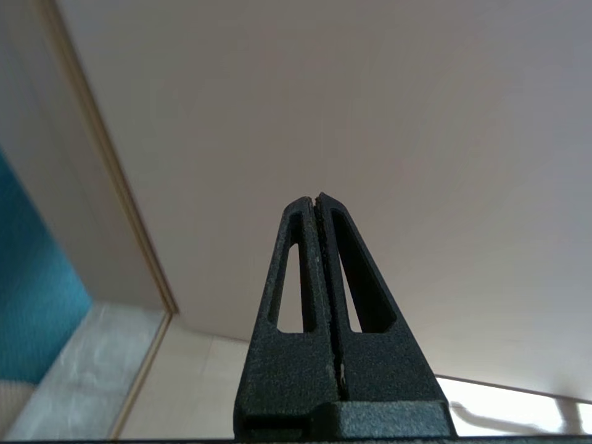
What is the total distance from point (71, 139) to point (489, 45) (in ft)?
2.216

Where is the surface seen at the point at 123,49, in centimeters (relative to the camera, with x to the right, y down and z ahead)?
(-24.8, -24.7, 56.2)

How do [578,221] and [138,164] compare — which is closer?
[578,221]

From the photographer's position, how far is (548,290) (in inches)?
26.37

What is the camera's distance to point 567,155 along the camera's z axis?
0.524 metres

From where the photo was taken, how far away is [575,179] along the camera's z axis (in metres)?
0.542

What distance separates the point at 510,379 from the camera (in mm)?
844

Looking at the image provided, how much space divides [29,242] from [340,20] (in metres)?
1.286

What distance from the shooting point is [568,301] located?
676 mm

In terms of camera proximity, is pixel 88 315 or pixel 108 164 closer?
pixel 108 164

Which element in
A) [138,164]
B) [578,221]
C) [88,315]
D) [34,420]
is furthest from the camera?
[88,315]

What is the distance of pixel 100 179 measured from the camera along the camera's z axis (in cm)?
75.7

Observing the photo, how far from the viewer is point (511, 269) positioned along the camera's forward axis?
26.00 inches

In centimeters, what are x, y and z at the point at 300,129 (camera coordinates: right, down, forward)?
(0.4, -13.3, 58.2)

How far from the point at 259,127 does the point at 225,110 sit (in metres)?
0.056

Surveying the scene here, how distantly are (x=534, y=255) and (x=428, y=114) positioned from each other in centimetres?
29.4

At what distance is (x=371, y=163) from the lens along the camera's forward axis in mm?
591

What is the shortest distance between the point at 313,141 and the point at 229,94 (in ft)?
0.455

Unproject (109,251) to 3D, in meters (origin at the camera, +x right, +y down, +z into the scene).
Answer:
(-0.439, 0.068, 0.911)

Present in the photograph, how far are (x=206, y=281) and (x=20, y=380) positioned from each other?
57.2 cm

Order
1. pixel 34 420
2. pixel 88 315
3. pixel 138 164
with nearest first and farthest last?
pixel 138 164 → pixel 34 420 → pixel 88 315

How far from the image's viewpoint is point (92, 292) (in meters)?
1.061
